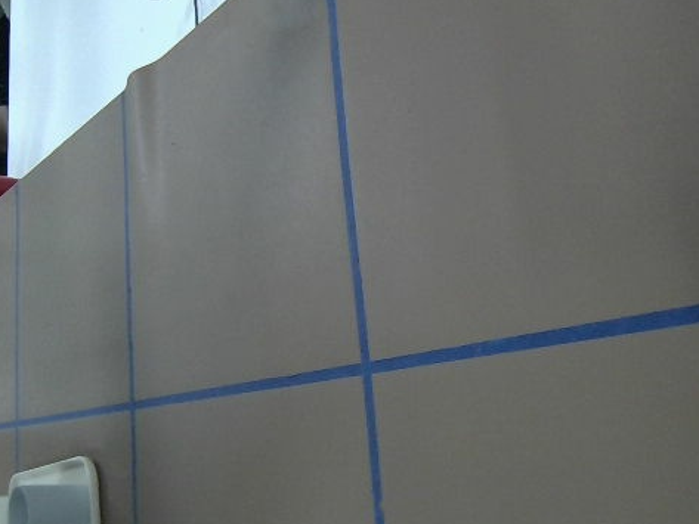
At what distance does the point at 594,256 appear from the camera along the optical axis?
0.39 meters

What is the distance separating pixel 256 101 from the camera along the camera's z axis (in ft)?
2.21

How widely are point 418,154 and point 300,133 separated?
14.8cm

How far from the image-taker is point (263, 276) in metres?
0.64

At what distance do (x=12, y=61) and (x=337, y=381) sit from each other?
1.40 metres

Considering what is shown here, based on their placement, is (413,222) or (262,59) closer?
(413,222)

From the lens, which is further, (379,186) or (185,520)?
(185,520)

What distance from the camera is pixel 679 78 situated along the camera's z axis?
0.37 meters

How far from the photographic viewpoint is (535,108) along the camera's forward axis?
1.426ft

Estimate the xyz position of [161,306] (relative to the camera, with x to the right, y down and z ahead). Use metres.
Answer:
(-0.210, 0.050, 0.778)

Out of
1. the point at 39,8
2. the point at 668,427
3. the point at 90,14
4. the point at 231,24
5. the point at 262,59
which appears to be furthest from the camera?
the point at 39,8

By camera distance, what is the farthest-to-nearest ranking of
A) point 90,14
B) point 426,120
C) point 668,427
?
point 90,14
point 426,120
point 668,427

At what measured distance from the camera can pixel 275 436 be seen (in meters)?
0.60

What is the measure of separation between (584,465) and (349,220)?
0.27 m

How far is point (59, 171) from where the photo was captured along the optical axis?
104.4cm

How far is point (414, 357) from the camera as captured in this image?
49.0cm

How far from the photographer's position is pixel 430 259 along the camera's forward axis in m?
0.49

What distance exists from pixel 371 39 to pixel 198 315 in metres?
0.33

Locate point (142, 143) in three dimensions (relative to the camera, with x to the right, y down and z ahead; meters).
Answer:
(-0.248, -0.142, 0.846)

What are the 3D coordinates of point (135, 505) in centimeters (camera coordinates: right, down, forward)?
(-24.5, 27.9, 78.2)

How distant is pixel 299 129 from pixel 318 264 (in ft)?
0.42

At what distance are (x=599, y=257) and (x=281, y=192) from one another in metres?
0.32

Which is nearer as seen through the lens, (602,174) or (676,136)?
(676,136)
